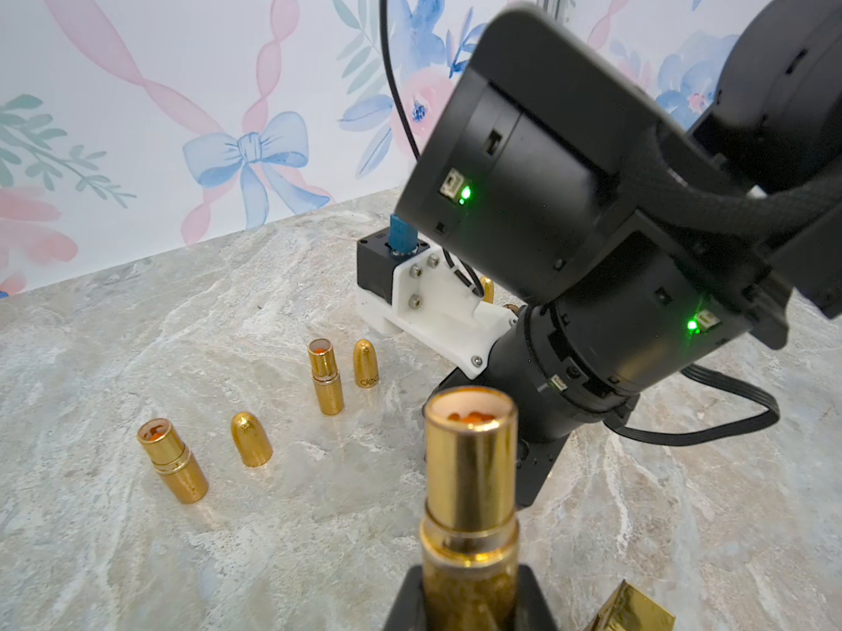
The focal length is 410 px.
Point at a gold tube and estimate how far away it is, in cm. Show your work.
Pixel: (469, 532)
Endpoints: (422, 545), (518, 545)
Apparent size = 518 − 422 = 96 px
Real size ≈ 1.8 cm
Depth = focal length × real size / apparent size = 410 × 1.8 / 96 = 7.7 cm
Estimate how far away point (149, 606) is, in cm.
22.1
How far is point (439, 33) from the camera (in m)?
0.580
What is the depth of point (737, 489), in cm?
30.3
